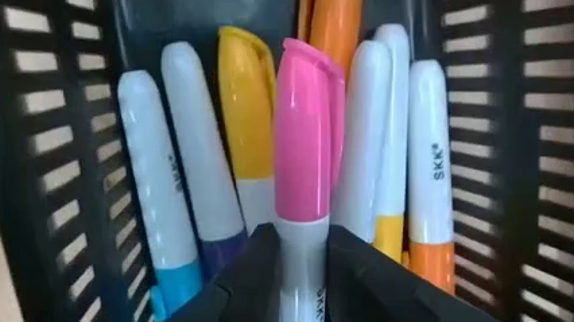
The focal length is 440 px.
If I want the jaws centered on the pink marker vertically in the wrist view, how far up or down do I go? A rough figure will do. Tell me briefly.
That's 4 cm up, gripper frame.
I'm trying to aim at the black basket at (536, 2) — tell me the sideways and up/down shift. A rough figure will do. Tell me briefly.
Slide 5 cm to the right and 6 cm up.
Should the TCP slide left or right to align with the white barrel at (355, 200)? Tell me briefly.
From what I can see, right.
